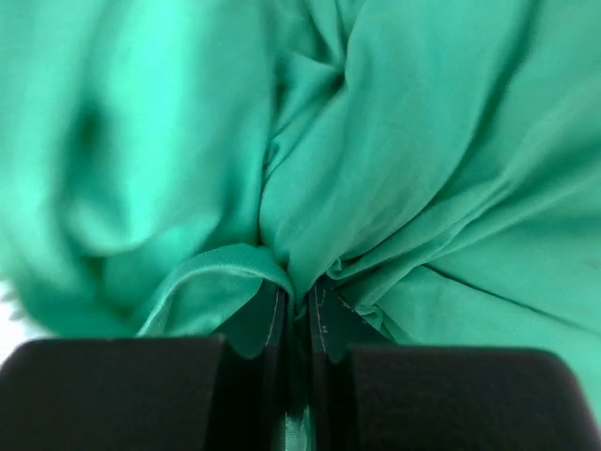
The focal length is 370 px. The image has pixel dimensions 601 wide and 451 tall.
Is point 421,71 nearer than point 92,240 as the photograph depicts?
Yes

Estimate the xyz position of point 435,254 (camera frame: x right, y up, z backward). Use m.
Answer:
(0.045, -0.008, -0.122)

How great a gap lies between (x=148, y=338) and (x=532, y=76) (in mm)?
126

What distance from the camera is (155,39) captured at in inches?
4.07

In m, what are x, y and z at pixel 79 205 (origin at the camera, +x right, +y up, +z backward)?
(-0.077, 0.009, -0.126)

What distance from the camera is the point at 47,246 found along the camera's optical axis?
12.9cm

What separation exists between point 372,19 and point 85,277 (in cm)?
12.9

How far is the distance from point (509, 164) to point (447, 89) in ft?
0.098

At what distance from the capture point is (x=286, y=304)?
0.103m

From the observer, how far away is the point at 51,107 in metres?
0.117

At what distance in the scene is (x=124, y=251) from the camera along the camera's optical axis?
5.13 inches

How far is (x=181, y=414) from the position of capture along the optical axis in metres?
0.030

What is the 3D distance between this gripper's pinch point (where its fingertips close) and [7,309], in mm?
140

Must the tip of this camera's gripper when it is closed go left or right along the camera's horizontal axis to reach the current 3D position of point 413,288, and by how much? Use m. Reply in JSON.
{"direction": "right", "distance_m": 0.042}

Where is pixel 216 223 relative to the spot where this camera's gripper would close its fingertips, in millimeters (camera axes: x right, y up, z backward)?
(-26, 20, 30)

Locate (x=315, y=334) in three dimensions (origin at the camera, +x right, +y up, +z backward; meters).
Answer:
(0.003, -0.023, -0.080)

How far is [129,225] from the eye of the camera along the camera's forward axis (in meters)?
0.124

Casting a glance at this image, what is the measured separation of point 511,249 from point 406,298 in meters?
0.038

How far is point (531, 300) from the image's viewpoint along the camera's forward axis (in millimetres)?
118

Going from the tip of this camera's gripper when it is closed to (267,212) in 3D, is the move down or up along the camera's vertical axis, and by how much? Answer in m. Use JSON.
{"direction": "up", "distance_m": 0.023}

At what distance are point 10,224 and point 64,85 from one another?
5.2 cm

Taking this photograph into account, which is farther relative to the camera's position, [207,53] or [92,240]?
[92,240]

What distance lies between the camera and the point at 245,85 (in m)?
0.104

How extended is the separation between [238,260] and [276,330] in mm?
36
